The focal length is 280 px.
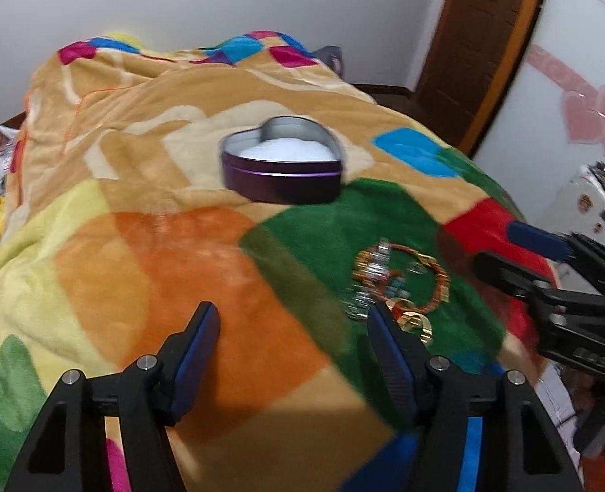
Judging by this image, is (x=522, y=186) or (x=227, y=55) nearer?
(x=227, y=55)

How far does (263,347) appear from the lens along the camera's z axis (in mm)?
123

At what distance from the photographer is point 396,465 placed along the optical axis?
9.6 cm

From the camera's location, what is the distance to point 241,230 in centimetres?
18.9

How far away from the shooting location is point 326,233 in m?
0.197

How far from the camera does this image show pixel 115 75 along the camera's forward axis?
1.249 feet

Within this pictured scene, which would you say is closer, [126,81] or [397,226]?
[397,226]

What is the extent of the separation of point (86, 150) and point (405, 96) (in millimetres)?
2384

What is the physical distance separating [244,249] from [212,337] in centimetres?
7.5

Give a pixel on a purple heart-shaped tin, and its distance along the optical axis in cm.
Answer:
(281, 168), 19.3 cm

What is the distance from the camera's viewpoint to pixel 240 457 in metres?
0.090

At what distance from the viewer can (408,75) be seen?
6.118 feet

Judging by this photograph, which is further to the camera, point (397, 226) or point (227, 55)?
point (227, 55)

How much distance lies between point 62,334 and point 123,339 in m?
0.040

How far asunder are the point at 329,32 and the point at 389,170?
1638mm

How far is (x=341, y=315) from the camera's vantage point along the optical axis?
15.6cm

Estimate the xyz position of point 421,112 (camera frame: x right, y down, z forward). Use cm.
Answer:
(93.8, -103.4, 187.0)

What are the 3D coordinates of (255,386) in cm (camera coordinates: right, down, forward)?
(-2.0, 6.1, 11.1)

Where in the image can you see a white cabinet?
(598, 211)
